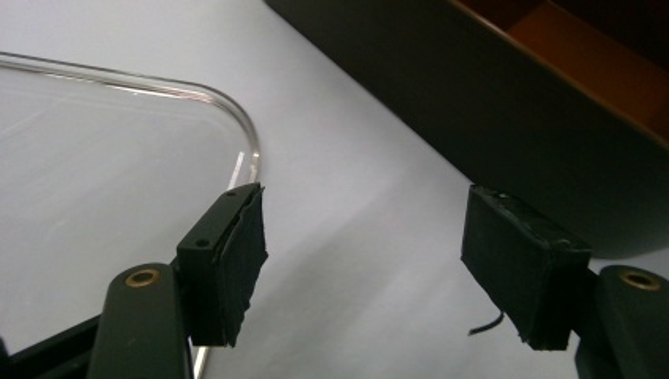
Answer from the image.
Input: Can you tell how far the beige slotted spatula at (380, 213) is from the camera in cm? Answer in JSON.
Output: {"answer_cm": null}
Input: From where this photo was taken, how far away is pixel (324, 196) in cm? Answer in JSON.
Output: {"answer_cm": 14.2}
Input: Find the depth of pixel (60, 57). Measure in cm. Answer in JSON.
Output: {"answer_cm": 16.8}
Input: Give the pixel coordinates of any tray wall. Answer in JSON.
Output: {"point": [474, 101]}
